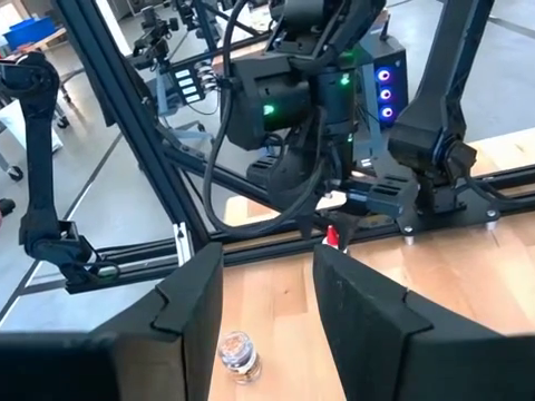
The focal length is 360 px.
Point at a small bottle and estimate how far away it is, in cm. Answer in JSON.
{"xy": [237, 355], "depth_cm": 40.8}
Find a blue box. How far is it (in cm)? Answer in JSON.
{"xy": [32, 29], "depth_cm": 428.2}
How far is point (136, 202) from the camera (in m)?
2.598
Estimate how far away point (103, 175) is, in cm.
315.7
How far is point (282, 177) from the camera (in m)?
0.370
